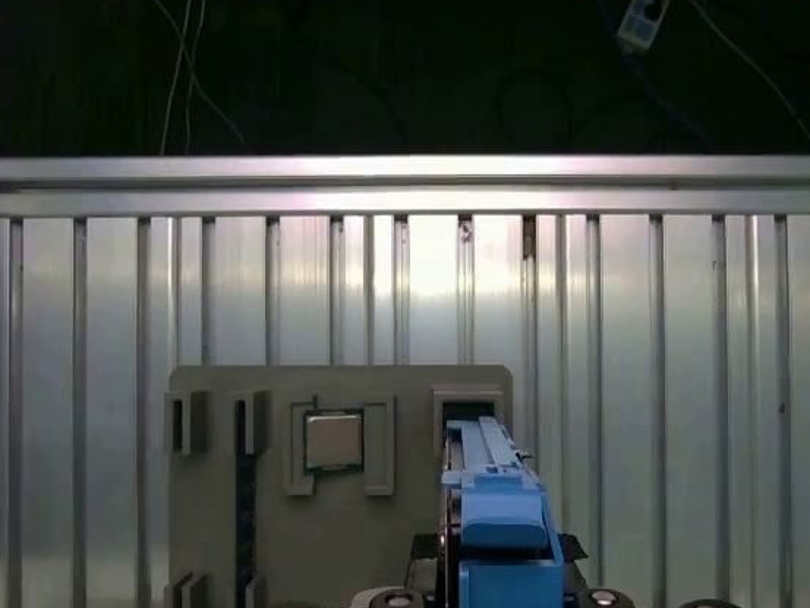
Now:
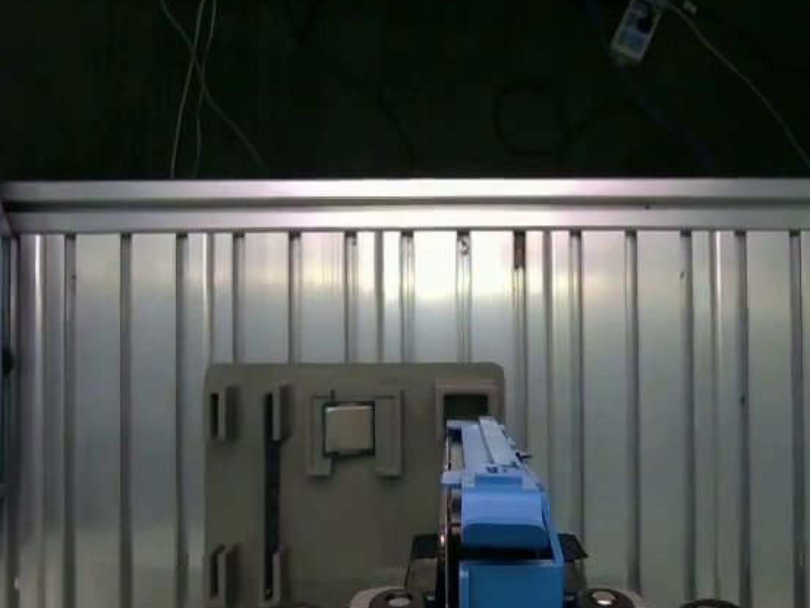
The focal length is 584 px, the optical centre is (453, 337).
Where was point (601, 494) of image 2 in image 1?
[622, 515]
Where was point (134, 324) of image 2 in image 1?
[89, 321]
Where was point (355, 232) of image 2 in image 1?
[341, 216]
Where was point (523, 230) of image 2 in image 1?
[533, 214]
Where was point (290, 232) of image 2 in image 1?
[268, 216]
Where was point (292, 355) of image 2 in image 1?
[269, 357]
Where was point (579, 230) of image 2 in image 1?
[597, 214]
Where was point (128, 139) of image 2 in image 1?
[114, 131]
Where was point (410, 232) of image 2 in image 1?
[405, 216]
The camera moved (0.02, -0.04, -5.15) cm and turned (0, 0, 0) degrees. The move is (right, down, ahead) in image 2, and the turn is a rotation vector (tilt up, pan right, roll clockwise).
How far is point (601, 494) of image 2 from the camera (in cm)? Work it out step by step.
In image 1: (622, 515)
Lens distortion: small
With the camera's turn undone = (622, 515) rotated by (0, 0, 0) degrees = (622, 515)
Parallax in x = 622 − 601 = 21 px
Pixels from centre = 622 − 453 = 169 px
Depth = (focal length × move right − pixels from centre × move ahead) ÷ parallax = (584 × 0.02 − 169 × (-5.15)) ÷ 21 = (11.68 − (-870.35)) ÷ 21 = 882.03 ÷ 21 = 42.0 cm
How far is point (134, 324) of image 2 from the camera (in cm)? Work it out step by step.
In image 1: (89, 321)
Lens distortion: small
With the camera's turn undone = (89, 321) rotated by (0, 0, 0) degrees = (89, 321)
Parallax in x = 89 − 134 = -45 px
Pixels from centre = 89 − 453 = -364 px
Depth = (focal length × move right − pixels from centre × move ahead) ÷ parallax = (584 × 0.02 − (-364) × (-5.15)) ÷ (-45) = (11.68 − 1874.6) ÷ (-45) = -1862.92 ÷ (-45) = 41.4 cm
